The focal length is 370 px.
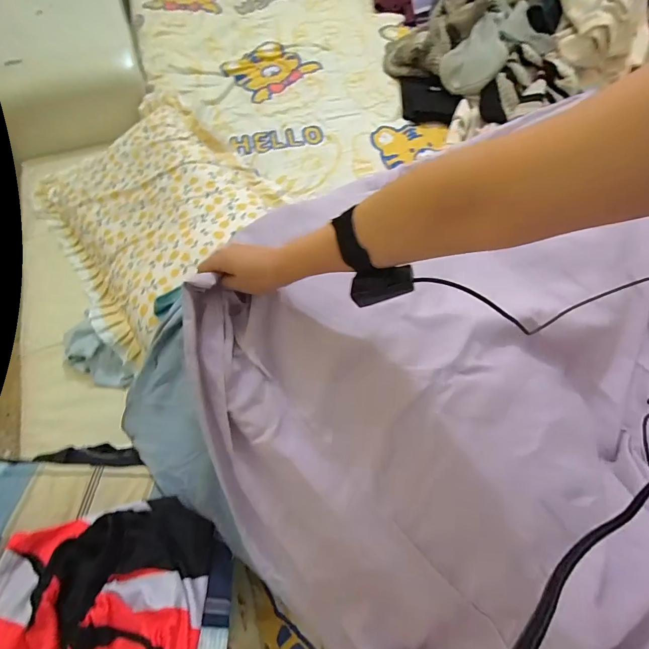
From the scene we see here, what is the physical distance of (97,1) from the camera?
128.8 centimetres

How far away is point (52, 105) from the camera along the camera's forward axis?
112.0cm

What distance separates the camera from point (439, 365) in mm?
454

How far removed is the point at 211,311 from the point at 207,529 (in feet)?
0.994

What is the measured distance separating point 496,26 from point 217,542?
56.21 inches

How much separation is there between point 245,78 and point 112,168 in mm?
521

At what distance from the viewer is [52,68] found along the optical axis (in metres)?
1.081

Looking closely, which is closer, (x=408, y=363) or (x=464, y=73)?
(x=408, y=363)

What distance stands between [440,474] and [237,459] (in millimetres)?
238

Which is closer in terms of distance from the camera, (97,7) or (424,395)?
(424,395)

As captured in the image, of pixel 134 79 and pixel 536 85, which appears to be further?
pixel 134 79

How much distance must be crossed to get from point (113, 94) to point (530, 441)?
56.68 inches

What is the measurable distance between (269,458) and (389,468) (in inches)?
5.49

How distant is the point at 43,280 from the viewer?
940 mm

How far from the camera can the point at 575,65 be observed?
107.9 centimetres

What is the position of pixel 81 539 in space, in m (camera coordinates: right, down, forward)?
(-0.297, 0.262, 0.448)

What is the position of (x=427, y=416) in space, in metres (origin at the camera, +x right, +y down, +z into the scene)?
(0.120, 0.108, 0.427)

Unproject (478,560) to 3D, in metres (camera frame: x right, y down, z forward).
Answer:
(0.158, 0.242, 0.376)

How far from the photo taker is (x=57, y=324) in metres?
0.890

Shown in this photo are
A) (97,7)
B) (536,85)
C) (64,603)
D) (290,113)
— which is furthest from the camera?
(97,7)

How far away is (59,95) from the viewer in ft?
3.651

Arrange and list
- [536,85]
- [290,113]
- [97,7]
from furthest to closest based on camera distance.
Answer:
[97,7]
[290,113]
[536,85]

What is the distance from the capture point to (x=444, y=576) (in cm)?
37.1
